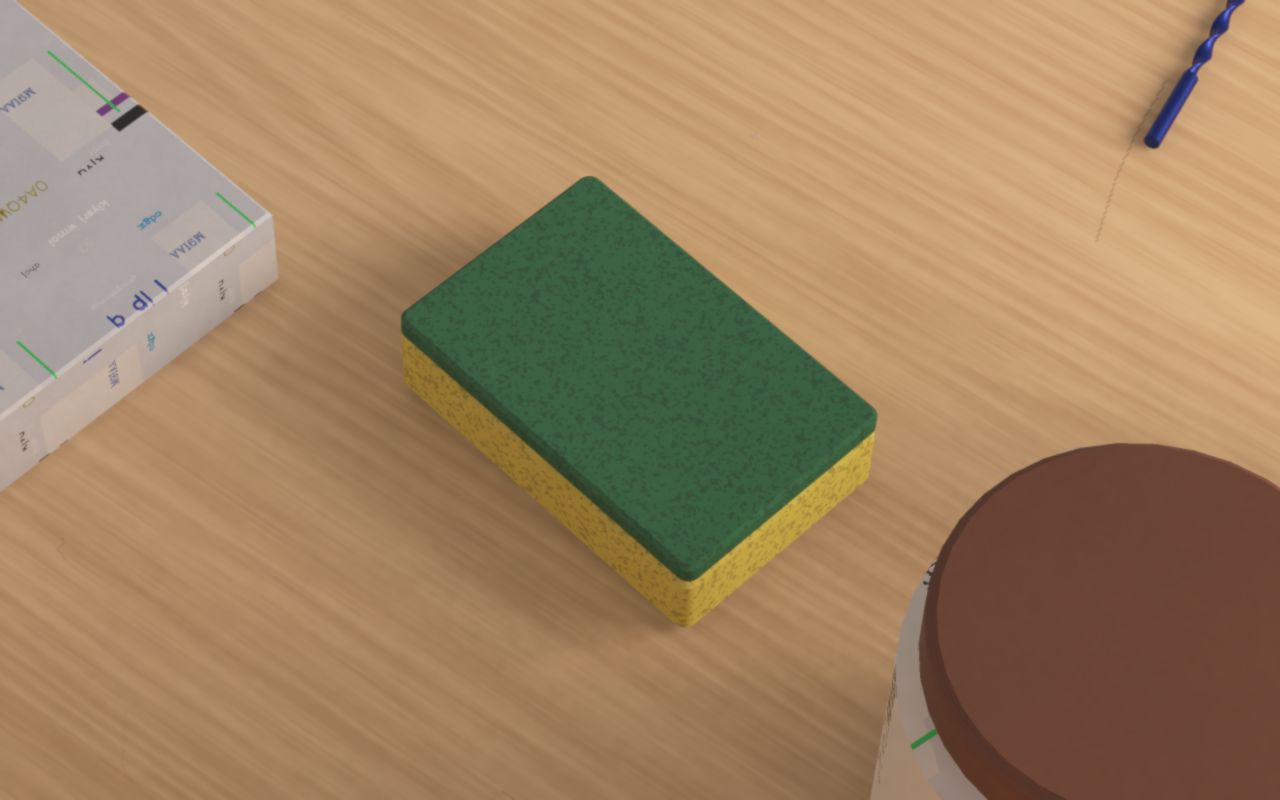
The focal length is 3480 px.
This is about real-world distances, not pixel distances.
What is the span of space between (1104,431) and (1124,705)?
0.168 meters

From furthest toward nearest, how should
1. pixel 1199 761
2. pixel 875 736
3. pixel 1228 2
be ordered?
1. pixel 1228 2
2. pixel 875 736
3. pixel 1199 761

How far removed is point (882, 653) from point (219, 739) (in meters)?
0.140

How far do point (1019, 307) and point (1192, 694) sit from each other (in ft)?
0.630

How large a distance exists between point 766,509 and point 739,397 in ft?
0.092

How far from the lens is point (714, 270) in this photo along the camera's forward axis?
2.590ft

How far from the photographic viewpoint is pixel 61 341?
0.743 metres

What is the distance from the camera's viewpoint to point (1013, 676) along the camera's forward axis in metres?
0.610

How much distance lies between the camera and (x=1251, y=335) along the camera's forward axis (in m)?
0.784

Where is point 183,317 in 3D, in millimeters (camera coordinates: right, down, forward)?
(-100, -18, 762)

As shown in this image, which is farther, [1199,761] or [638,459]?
[638,459]

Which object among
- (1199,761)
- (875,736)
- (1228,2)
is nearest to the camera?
(1199,761)

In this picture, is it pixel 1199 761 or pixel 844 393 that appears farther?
pixel 844 393

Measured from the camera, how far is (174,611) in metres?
0.735

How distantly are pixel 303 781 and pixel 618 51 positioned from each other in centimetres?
20.6

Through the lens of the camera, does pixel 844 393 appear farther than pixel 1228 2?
No

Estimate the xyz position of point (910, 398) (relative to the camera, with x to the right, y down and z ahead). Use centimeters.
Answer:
(6.0, 0.0, 77.1)

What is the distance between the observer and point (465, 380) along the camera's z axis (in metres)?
0.741

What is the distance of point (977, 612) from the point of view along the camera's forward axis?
0.617m

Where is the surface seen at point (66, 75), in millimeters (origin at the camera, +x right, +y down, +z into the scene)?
(-129, -73, 784)

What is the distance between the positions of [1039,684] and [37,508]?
0.803 feet

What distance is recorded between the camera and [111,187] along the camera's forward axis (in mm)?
766

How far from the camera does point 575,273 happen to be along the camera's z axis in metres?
0.756
